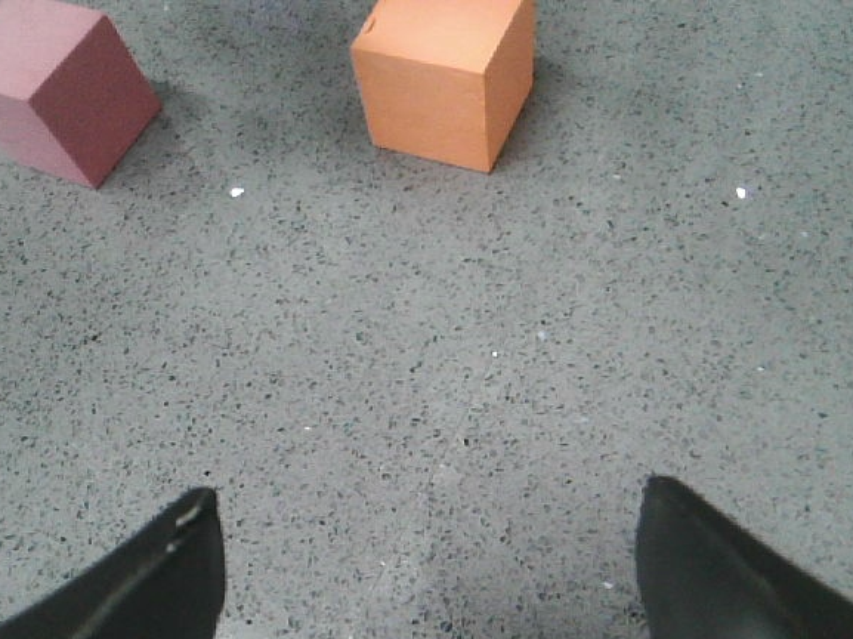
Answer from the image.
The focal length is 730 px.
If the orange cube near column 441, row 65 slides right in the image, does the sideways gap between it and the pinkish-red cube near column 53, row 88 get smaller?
no

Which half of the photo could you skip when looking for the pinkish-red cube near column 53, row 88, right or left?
right

